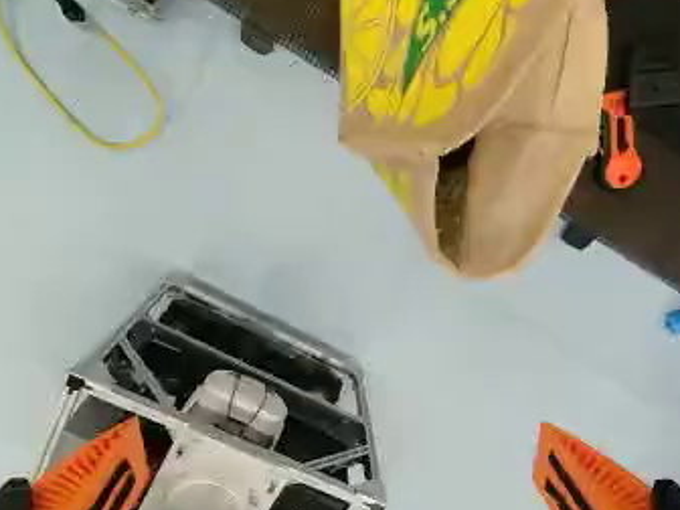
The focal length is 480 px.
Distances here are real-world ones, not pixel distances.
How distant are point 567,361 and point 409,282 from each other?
0.51 m

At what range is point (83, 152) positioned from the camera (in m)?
1.14

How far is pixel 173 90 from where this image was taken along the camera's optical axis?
111.3 centimetres

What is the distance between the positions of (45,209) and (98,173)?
16.0 cm

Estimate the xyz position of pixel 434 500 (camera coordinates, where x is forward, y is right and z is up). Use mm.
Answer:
(1426, 296, -772)

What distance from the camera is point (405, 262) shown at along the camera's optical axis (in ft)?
4.04

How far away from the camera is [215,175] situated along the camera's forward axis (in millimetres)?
1163

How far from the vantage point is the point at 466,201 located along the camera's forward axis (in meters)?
0.32

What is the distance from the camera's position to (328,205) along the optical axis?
3.903 ft

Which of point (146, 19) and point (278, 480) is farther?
point (146, 19)

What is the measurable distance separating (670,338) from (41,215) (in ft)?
5.45

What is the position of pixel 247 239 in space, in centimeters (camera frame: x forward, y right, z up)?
(120.3, -22.6, 3.2)

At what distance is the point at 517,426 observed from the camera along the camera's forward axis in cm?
136.9

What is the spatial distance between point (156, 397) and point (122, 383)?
0.186 ft

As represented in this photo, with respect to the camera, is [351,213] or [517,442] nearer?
[351,213]

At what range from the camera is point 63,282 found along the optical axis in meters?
1.21

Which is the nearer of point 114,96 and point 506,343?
point 114,96

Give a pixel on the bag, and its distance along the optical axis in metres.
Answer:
(460, 17), 0.327 metres
